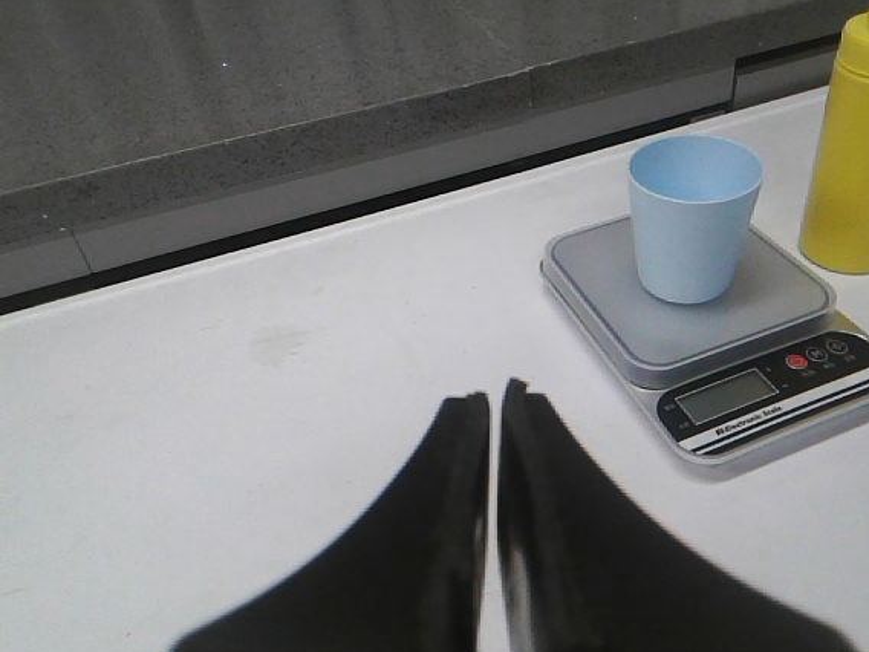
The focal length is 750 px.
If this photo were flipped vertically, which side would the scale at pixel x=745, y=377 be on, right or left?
right

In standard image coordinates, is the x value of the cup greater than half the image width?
yes

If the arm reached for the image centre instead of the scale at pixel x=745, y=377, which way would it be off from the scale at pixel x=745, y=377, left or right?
left

